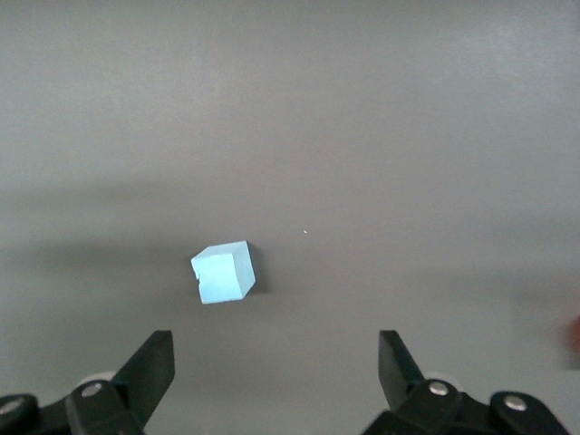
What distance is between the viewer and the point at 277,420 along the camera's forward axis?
1.805 ft

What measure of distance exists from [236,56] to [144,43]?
0.123 meters

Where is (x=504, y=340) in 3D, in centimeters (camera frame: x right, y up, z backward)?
(29.1, -16.7, -47.7)

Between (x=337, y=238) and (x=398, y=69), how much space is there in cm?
22.3

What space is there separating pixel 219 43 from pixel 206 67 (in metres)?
0.033

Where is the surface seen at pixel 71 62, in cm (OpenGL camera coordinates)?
(-29.5, 20.8, -46.3)

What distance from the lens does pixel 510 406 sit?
9.4 centimetres

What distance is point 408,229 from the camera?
0.459 m

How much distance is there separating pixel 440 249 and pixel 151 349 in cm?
41.1

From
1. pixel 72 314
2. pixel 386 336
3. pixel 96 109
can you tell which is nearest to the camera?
pixel 386 336

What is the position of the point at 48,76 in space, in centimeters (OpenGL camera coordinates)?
(-33.0, 19.3, -47.1)

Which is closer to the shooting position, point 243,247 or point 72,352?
point 243,247

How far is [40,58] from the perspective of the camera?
46.6cm

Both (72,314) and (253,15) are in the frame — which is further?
(72,314)

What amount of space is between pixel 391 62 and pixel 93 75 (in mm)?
386

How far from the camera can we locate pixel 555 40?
392 mm

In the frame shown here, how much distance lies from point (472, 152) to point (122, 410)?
449 mm

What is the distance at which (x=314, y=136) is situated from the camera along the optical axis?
17.59 inches

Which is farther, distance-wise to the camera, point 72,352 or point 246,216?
point 72,352

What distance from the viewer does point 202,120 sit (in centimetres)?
45.9

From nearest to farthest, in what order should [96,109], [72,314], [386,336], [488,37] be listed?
[386,336] < [488,37] < [96,109] < [72,314]

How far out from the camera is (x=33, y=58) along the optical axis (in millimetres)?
468

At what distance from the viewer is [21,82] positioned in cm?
47.7
